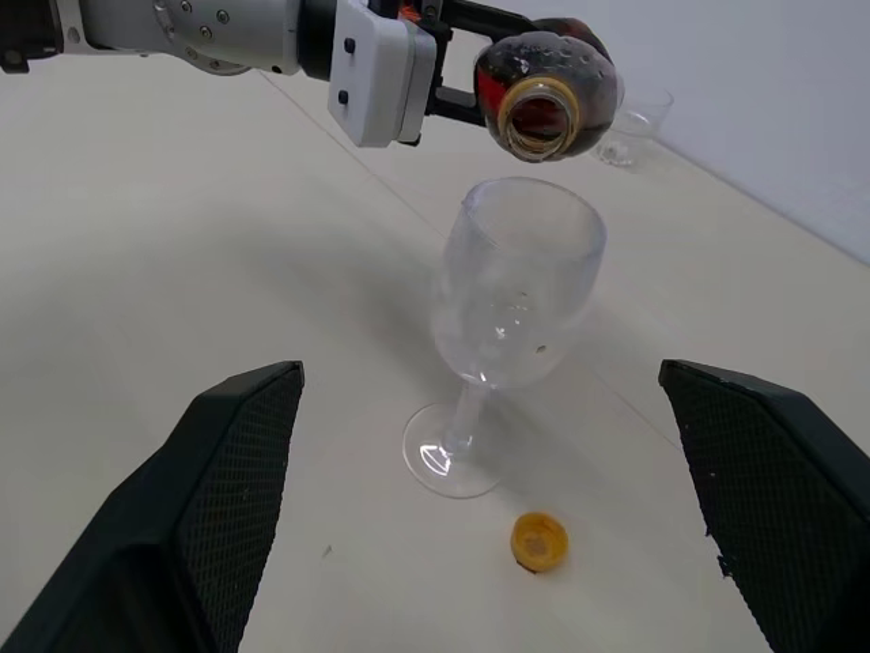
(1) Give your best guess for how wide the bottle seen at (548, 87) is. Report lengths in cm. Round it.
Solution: 6 cm.
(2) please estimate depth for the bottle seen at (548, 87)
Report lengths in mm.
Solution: 205 mm.
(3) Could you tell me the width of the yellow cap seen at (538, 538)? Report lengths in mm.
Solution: 29 mm.
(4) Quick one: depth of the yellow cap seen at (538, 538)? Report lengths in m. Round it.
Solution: 0.29 m.
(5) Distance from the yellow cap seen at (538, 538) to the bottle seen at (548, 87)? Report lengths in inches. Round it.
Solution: 9 in.
